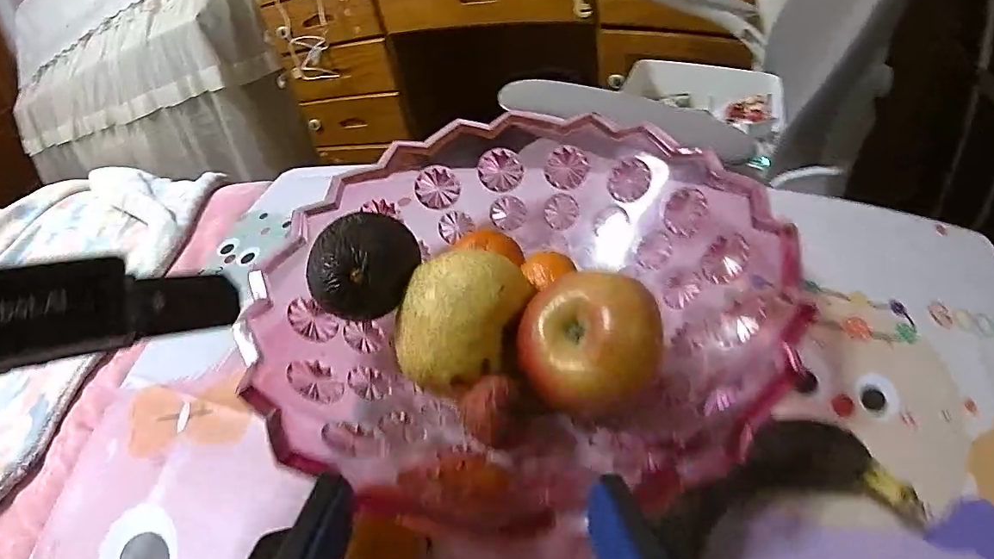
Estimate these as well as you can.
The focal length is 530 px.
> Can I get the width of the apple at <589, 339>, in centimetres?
6.4
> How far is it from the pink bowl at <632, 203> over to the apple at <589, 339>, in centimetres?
13.4
